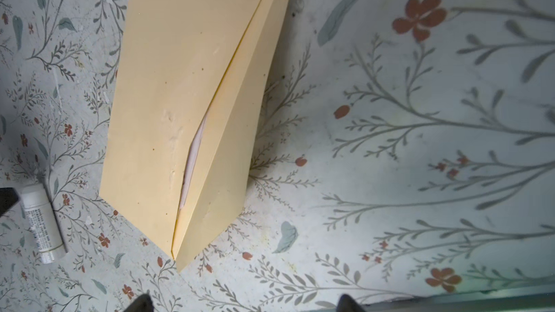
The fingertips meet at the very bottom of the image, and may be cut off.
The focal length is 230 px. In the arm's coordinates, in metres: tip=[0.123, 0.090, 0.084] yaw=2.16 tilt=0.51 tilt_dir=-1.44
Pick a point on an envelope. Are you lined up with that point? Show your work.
Envelope: pixel (174, 119)
Spot straight below the gripper: (292, 226)
Gap right in the image: about -0.064 m
Gap up in the image: about 0.069 m
Image right, in the arm's axes = (cos(yaw), sin(yaw)) = (cos(2.16), sin(2.16)) = (-0.556, 0.831)
Image up, in the arm's axes = (-sin(yaw), cos(yaw)) = (-0.831, -0.556)
Move = gap right * image right + gap up * image up = -0.064 * (-0.556, 0.831) + 0.069 * (-0.831, -0.556) = (-0.022, -0.092) m
Goal = tip + move = (0.123, 0.090) + (-0.022, -0.092) = (0.101, -0.002) m
Length of the move = sqrt((-0.022)^2 + (-0.092)^2) = 0.095 m
Lined up (within 0.02 m)? 0.095 >= 0.02, so no
